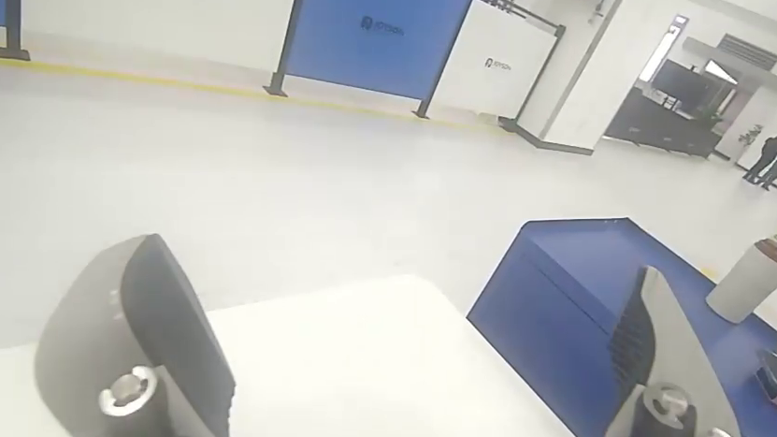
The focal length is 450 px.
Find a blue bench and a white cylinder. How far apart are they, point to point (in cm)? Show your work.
Blue bench: pixel (582, 279), depth ≈ 70.9 cm
White cylinder: pixel (754, 279), depth ≈ 78.2 cm
Difference across the image ≈ 34.1 cm
Depth difference = 78.2 − 70.9 = 7.3 cm
Total distance = √(difference across the image² + depth difference²) = √(34.1² + 7.3²) = 34.9 cm
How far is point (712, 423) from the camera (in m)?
0.081
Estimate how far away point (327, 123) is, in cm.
312.5
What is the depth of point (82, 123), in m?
1.969
